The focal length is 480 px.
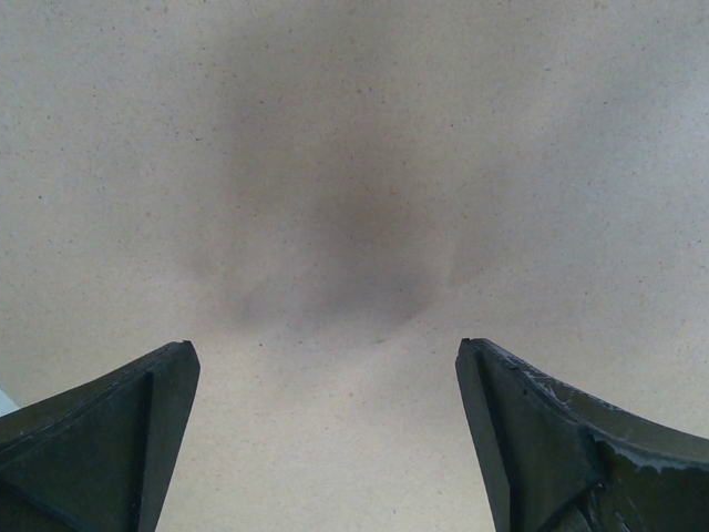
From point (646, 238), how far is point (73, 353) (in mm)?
219

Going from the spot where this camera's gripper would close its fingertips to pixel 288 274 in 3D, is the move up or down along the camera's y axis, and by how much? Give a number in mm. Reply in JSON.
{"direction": "up", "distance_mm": 23}

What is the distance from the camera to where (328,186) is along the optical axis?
0.519 feet

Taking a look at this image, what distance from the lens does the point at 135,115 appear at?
15.1 cm

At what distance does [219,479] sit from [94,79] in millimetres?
172

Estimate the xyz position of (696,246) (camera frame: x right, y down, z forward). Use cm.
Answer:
(11.7, -0.7, 16.2)

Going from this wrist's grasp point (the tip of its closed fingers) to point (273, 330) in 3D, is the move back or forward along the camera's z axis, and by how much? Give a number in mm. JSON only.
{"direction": "forward", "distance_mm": 34}

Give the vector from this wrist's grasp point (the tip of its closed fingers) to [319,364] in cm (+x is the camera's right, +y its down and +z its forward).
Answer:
(-0.6, 1.2, 4.0)

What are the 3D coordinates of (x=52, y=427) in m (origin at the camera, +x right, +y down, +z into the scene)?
(-0.051, 0.027, 0.079)

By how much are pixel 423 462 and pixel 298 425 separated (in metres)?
0.058

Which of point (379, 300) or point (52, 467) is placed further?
point (379, 300)

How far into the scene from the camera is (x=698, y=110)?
0.472ft

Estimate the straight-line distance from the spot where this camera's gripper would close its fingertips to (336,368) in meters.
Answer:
0.043

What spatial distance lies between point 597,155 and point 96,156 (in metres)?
0.163

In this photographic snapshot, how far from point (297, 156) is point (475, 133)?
0.187 feet

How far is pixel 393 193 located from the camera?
0.158 meters

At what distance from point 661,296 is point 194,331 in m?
0.174

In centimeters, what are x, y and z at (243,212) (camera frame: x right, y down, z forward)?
(-3.8, -1.8, 16.3)

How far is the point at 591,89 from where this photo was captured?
14.3cm

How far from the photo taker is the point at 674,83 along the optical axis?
0.141m

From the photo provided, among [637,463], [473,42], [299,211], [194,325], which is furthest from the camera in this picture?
[194,325]

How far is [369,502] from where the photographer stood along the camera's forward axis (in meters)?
0.219

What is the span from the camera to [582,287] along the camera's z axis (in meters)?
0.170

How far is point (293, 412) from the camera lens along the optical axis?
0.651 ft

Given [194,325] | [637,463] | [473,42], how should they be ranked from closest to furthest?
[637,463] < [473,42] < [194,325]

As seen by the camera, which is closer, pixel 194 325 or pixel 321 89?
pixel 321 89

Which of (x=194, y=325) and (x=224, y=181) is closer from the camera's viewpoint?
(x=224, y=181)
